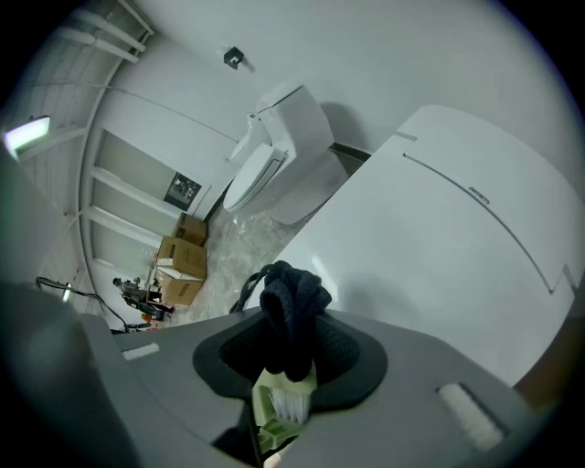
Can you estimate how far the spot at pixel 354,154 is from the spot at pixel 216,195? Report lengths in centimeters.
Answer: 233.8
How much more remote from the camera is the spot at pixel 209,221 than the spot at pixel 350,329? Report lengths in centimeters.
Answer: 240.2
Going by depth from the camera, is the spot at pixel 354,154 the nearer one relative to the spot at pixel 190,249?
Answer: yes
I need to know if the spot at pixel 292,187 is closer than 52cm to the camera.
Answer: no
